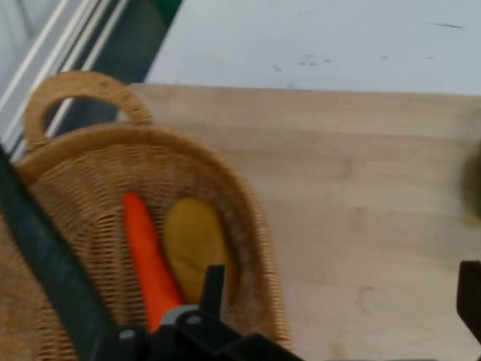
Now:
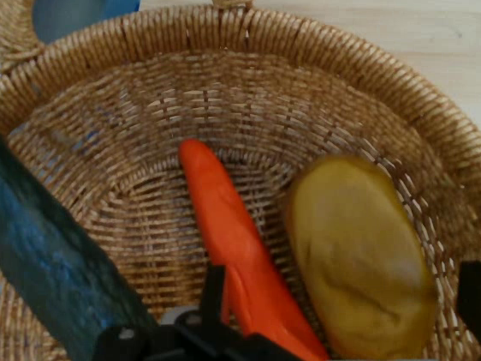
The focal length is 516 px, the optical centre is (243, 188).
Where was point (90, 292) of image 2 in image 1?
[55, 258]
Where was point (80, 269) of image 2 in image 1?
[52, 246]
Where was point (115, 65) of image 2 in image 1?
[88, 150]
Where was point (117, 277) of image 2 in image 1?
[72, 254]
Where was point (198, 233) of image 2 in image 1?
[131, 246]
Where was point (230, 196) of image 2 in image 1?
[145, 222]
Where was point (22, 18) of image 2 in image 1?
[38, 126]
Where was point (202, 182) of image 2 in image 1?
[132, 214]
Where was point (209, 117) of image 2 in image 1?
[142, 180]
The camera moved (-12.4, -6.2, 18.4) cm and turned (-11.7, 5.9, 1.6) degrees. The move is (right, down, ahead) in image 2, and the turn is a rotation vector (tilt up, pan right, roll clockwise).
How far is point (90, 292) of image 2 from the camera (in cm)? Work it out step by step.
Same point in image 1: (55, 258)
Lens distortion: small
Corrected for the turn = (55, 258) rotated by (11.7, -5.9, -1.6) degrees = (-5, 159)
Shift in y = 159 − 292 = -133 px
Pixels from centre = 159 − 188 = -29 px
Depth = (focal length × move down − pixels from centre × move ahead) ÷ shift = (516 × (-6.2) − (-29) × 18.4) ÷ (-133) = (-3199.2 − (-533.6)) ÷ (-133) = -2665.6 ÷ (-133) = 20.0 cm
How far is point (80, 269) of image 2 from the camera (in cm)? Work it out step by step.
Same point in image 1: (52, 246)
Lens distortion: small
Corrected for the turn = (52, 246) rotated by (11.7, -5.9, -1.6) degrees = (-10, 147)
Shift in y = 147 − 269 = -122 px
Pixels from centre = 147 − 188 = -41 px
Depth = (focal length × move down − pixels from centre × move ahead) ÷ shift = (516 × (-6.2) − (-41) × 18.4) ÷ (-122) = (-3199.2 − (-754.4)) ÷ (-122) = -2444.8 ÷ (-122) = 20.0 cm
